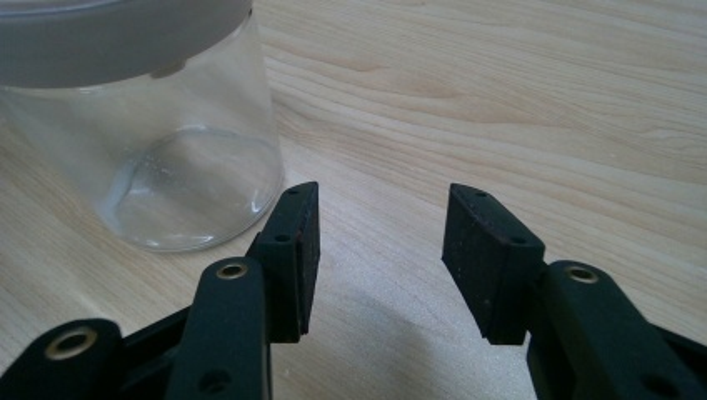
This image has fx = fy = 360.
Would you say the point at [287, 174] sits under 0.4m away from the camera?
yes
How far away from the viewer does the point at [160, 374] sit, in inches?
2.4in
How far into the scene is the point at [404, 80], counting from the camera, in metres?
0.214m
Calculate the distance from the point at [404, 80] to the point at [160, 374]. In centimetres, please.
19.3cm
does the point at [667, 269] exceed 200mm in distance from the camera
no
